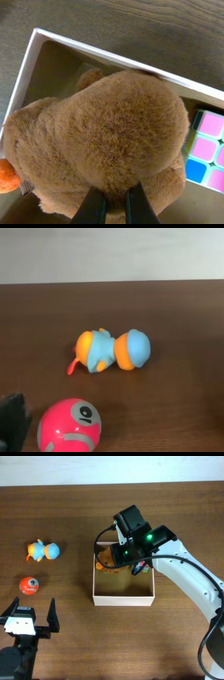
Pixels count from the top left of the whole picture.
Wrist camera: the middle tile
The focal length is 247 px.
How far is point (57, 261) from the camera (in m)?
0.586
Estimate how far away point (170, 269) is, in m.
0.625
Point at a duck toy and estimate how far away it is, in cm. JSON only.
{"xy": [112, 349], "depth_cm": 34.2}
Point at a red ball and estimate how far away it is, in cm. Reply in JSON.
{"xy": [69, 425], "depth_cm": 21.3}
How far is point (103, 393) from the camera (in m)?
0.315
